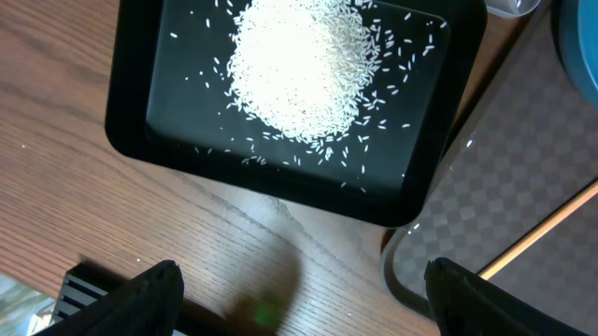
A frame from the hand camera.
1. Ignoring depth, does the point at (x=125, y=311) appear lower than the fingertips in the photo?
Yes.
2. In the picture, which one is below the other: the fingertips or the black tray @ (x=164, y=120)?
The fingertips.
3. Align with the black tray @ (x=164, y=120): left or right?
Left.
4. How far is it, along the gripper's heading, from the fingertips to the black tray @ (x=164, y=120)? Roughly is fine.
Approximately 206 millimeters.
